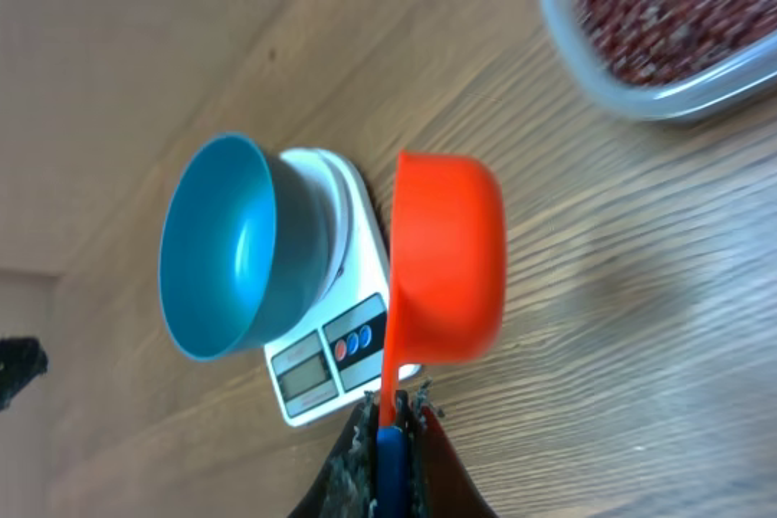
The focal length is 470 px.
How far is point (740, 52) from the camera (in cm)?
17.2
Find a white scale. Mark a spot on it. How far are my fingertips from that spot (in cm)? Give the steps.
Where the fingertips would meet: pixel (405, 428), depth ≈ 9.5 cm
White scale: pixel (325, 354), depth ≈ 37.0 cm
Ahead = object depth − fingertip depth = 37.0 − 9.5 = 27.5 cm
Right of the fingertips ≈ -6.4 cm
Down from the fingertips ≈ 4.3 cm
Straight-line distance = √(ahead² + right² + down²) = √(27.5² + (-6.4)² + 4.3²) = 28.6 cm
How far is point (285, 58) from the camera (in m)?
0.499
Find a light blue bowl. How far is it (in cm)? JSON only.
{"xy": [242, 268], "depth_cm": 41.8}
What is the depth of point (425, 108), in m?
0.364
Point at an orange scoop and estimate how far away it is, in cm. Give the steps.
Pixel: (446, 222)
Edge pixels: (390, 289), (502, 296)
Span in pixels = √((502 − 390)² + (296 − 289)²) = 112 px
Actual span ≈ 2.4 cm
Depth = focal length × actual span / span in pixels = 470 × 2.4 / 112 = 10.1 cm
